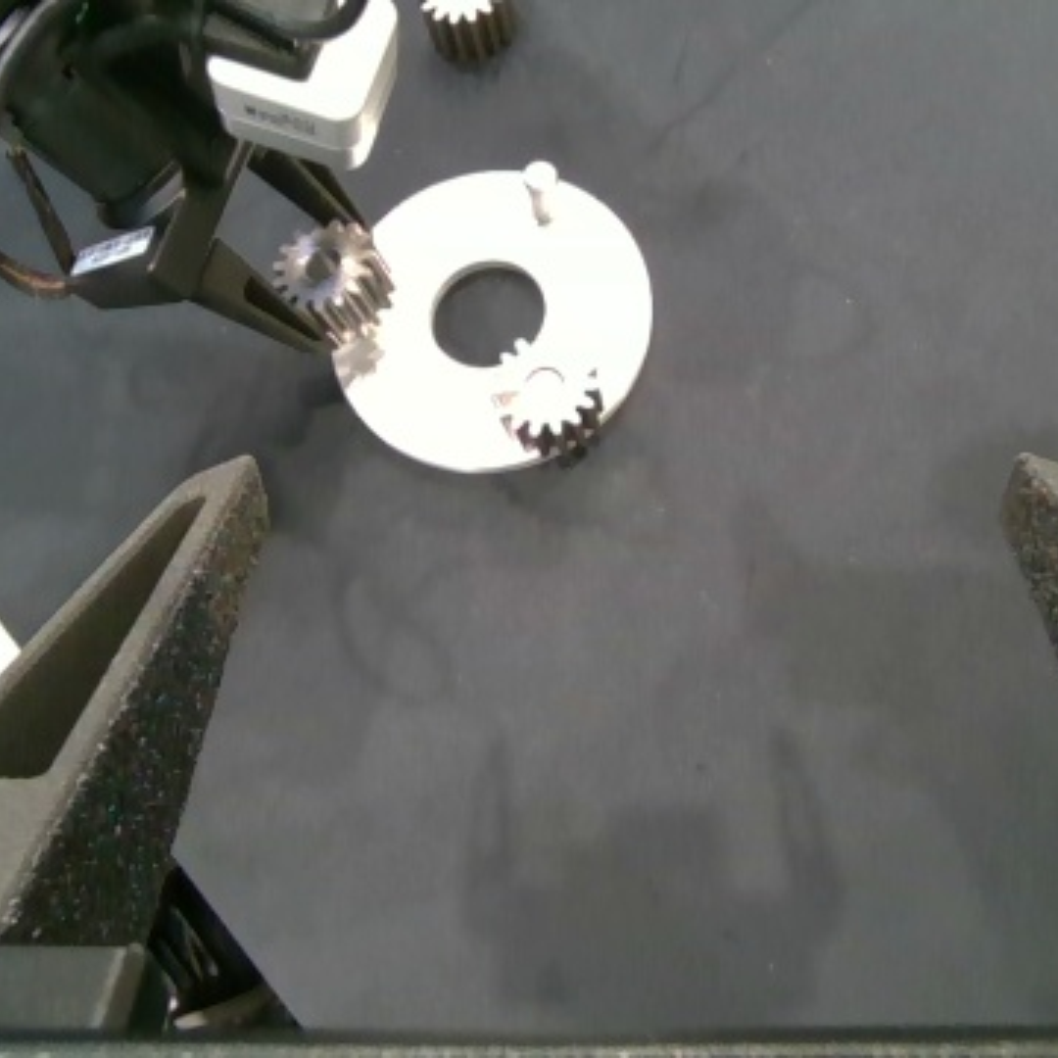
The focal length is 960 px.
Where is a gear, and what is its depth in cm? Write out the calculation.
Position in the image: (333, 268)
Opposite edges: (296, 235), (377, 316)
Size in the image = √((377 - 296)² + (316 - 235)²) = 115 px
Actual size ≈ 4.4 cm
Distance from the camera = focal length · actual size / size in the image = 960 · 4.4 / 115 = 36.7 cm
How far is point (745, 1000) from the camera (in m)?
0.329
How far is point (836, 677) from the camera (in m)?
0.352
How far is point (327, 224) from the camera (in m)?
0.380
